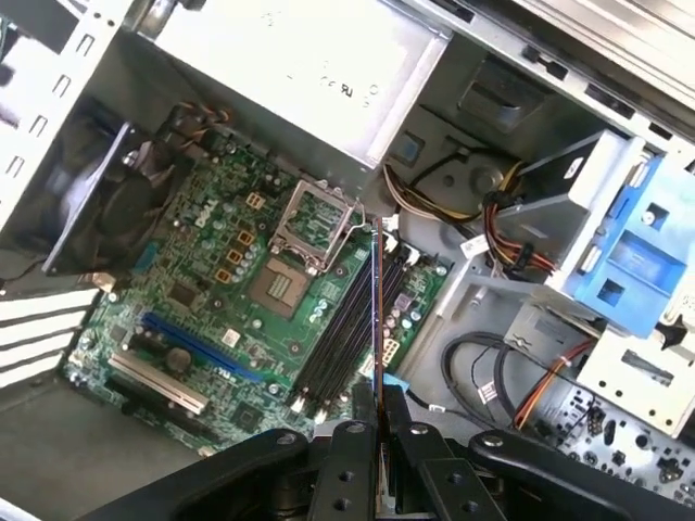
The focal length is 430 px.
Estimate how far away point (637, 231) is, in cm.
20.6
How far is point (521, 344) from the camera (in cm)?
32.0
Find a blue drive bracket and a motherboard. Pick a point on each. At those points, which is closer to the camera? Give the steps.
Blue drive bracket: at (641, 250), depth ≈ 21.3 cm
Motherboard: at (232, 337), depth ≈ 36.0 cm
Depths: 21.3 < 36.0
Closer to the camera: blue drive bracket
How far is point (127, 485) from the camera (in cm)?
29.4
